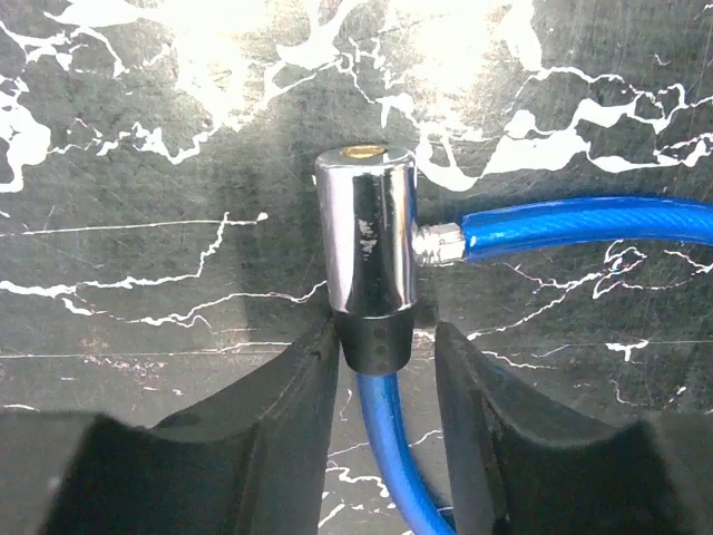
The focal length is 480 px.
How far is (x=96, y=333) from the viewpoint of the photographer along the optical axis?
144 mm

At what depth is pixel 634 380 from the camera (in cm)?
17.3

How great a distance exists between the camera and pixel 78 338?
0.472 ft

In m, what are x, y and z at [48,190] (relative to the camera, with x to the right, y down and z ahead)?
(-0.078, -0.020, 0.127)

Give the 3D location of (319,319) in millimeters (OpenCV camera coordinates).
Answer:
(-11, 16, 149)

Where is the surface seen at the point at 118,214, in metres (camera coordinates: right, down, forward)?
(-0.062, -0.014, 0.131)

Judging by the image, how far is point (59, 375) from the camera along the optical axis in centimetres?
14.8

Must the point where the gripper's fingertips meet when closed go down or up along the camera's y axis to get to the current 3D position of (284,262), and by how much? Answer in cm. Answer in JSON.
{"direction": "up", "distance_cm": 2.1}

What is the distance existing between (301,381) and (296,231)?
0.175ft

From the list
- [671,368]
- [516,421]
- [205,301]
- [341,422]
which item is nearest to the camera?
[516,421]

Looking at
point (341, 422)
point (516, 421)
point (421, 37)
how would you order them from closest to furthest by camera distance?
1. point (516, 421)
2. point (341, 422)
3. point (421, 37)

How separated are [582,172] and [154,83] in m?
0.119

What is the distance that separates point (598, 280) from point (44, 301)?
0.168m

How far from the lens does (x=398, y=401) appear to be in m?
0.154

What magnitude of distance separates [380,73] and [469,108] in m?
0.026

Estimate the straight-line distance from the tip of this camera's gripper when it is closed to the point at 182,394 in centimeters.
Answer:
6.7

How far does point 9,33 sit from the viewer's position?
0.114 meters

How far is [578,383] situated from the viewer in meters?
0.170

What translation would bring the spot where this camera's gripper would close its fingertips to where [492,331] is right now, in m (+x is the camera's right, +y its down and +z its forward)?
(0.037, 0.002, 0.009)

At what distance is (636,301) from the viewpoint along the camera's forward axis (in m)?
0.159

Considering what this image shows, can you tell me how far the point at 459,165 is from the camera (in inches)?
5.31

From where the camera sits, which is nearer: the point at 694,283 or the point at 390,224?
the point at 390,224

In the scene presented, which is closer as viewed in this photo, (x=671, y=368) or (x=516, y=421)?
(x=516, y=421)

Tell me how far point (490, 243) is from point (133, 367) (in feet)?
0.366

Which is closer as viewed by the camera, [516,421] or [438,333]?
[516,421]

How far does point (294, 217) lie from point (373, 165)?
0.115 ft

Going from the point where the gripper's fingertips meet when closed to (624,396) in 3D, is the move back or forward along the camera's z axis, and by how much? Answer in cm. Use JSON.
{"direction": "forward", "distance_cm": 2.6}
